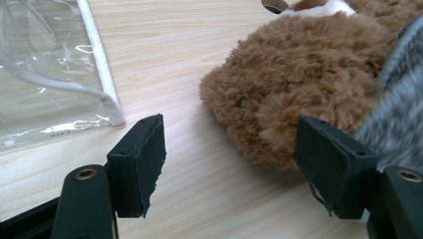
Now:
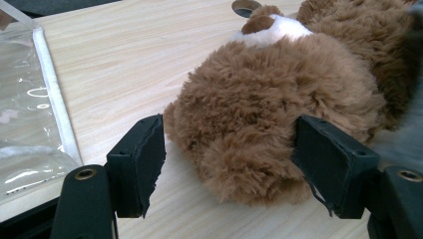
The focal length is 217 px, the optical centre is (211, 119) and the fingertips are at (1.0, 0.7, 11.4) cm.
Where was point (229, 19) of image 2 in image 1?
[258, 12]
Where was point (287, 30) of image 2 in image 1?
[342, 7]
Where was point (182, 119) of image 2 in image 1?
[233, 76]
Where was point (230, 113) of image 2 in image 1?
[289, 68]
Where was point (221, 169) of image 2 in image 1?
[281, 122]
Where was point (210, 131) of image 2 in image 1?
[265, 86]
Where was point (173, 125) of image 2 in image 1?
[215, 89]
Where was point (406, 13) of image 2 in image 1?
out of view
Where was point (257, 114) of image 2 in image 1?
[318, 68]
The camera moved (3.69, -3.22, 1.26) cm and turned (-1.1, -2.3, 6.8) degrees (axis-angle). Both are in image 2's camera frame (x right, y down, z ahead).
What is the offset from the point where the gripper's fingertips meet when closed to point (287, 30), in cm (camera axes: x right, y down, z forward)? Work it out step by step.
In image 1: (342, 7)
Lens distortion: small
Corrected for the turn = (342, 7) rotated by (1.1, 2.3, -6.8) degrees = (341, -17)
Parallax in x = 341 - 287 = 54 px
Pixels from centre = 341 - 211 = 130 px
Depth = (focal length · move right - pixels from centre · move ahead) / parallax = (217 · 3.69 - 130 · 1.26) / 54 = (800.73 - 163.8) / 54 = 636.93 / 54 = 11.8 cm
Right of the camera = (x - centre x) · depth / focal length = (287 - 211) · 11.8 / 217 = 4.1 cm
Down from the camera = (y - centre y) · depth / focal length = (30 - 119) · 11.8 / 217 = -4.8 cm
From the fingertips = (right, down, depth) - fingertips = (4.1, -4.8, 11.8) - (1.0, 0.7, 11.4) = (3.1, -5.5, 0.4) cm
Between the fingers? no
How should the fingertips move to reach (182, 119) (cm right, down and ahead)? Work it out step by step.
In image 1: (233, 76)
Lens distortion: small
Corrected for the turn = (233, 76) rotated by (1.1, 2.3, -6.8) degrees = (236, 69)
Parallax in x = 236 - 182 = 54 px
Pixels from centre = 236 - 211 = 25 px
Depth = (focal length · move right - pixels from centre · move ahead) / parallax = (217 · 3.69 - 25 · 1.26) / 54 = (800.73 - 31.5) / 54 = 769.23 / 54 = 14.2 cm
Right of the camera = (x - centre x) · depth / focal length = (182 - 211) · 14.2 / 217 = -1.9 cm
Down from the camera = (y - centre y) · depth / focal length = (119 - 119) · 14.2 / 217 = 0.0 cm
From the fingertips = (right, down, depth) - fingertips = (-1.9, 0.0, 14.2) - (1.0, 0.7, 11.4) = (-2.9, -0.7, 2.8) cm
Between the fingers? no
